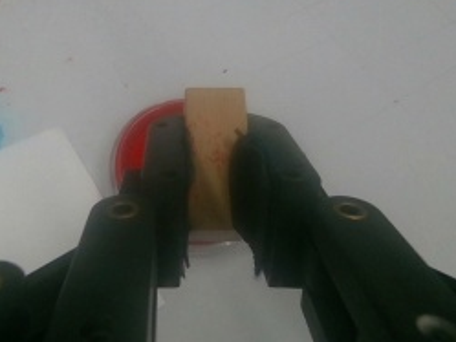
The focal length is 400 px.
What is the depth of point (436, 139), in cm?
24.0
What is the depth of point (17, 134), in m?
0.205
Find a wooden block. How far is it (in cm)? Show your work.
Pixel: (215, 105)
Edges: (216, 88), (216, 229)
Span in the image = 229 − 88 = 141 px
True span ≈ 3.7 cm
Distance from the camera = focal length × true span / span in the image = 400 × 3.7 / 141 = 10.5 cm
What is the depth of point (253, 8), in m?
0.276
